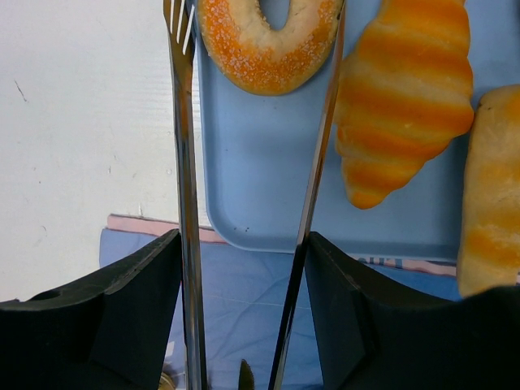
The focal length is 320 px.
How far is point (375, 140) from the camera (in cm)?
17.9
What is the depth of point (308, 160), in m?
0.226
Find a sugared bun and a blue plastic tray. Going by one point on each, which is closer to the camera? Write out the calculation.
Sugared bun: pixel (266, 61), depth ≈ 18.1 cm
Blue plastic tray: pixel (258, 138), depth ≈ 22.6 cm
Comparison: 18.1 < 22.6
Answer: sugared bun
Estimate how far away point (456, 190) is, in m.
0.217
